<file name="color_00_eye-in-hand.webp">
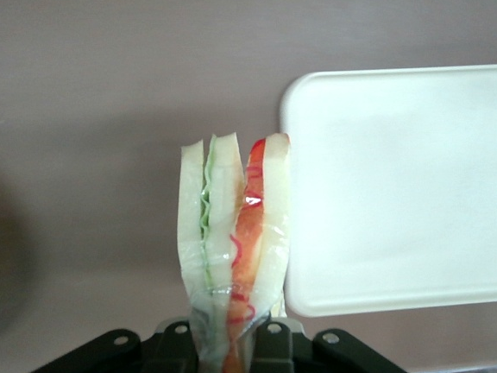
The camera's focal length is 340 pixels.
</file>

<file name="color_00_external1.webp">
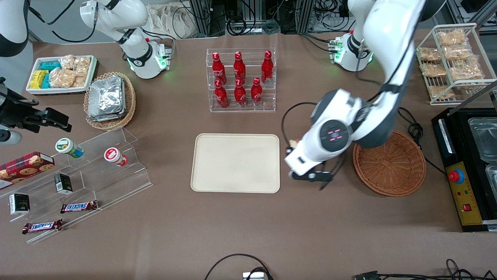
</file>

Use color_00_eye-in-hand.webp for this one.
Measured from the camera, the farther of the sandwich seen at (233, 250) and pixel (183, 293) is pixel (183, 293).
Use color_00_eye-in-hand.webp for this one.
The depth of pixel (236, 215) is 14.6 centimeters.
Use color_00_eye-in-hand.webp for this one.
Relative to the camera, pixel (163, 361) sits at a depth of 9.3 centimeters.
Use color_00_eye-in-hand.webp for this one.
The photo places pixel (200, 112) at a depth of 31.8 centimeters.
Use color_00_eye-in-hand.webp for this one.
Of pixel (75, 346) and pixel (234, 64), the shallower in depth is pixel (234, 64).
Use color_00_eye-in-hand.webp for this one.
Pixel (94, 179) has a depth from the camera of 33.7 centimeters.
